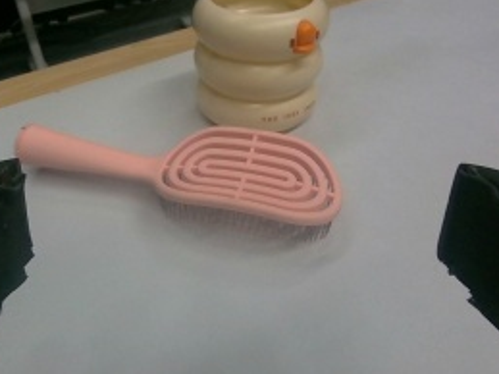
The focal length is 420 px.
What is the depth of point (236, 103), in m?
0.323
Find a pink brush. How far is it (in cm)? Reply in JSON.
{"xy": [255, 176], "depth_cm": 25.7}
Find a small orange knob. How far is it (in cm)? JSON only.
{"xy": [303, 41], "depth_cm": 28.4}
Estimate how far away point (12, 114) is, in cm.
38.2
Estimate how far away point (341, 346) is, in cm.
20.8
